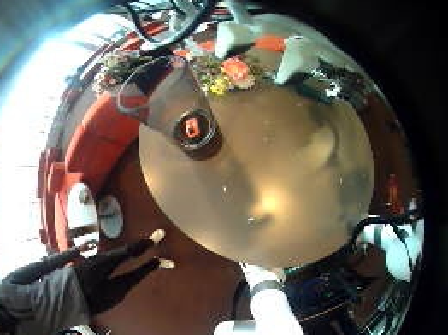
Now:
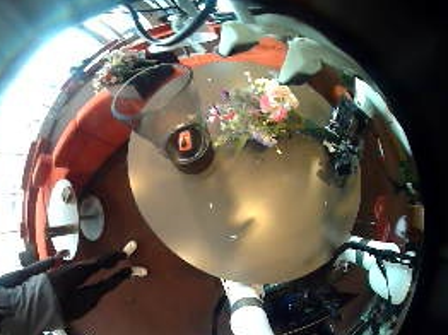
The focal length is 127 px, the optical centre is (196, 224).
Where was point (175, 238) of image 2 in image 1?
[192, 224]
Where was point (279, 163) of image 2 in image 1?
[288, 143]
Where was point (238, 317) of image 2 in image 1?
[258, 300]
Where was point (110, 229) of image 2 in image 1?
[129, 226]
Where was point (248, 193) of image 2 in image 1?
[261, 175]
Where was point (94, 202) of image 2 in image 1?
[112, 201]
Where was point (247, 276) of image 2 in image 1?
[267, 259]
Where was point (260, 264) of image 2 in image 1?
[279, 245]
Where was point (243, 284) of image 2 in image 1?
[263, 268]
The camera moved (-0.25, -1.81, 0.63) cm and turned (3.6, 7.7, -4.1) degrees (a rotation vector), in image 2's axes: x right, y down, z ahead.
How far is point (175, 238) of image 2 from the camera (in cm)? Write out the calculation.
In image 1: (192, 224)
Lens distortion: small
With the camera's turn undone = (192, 224) rotated by (-3.6, -7.7, 4.1) degrees = (174, 231)
Shift in y = 231 - 238 = -7 px, too small to triangulate
Depth by eye ≈ 37.7 cm
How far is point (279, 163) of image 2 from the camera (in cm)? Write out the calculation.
In image 1: (288, 143)
Lens distortion: too large to triangulate
Depth by eye ≈ 30.1 cm
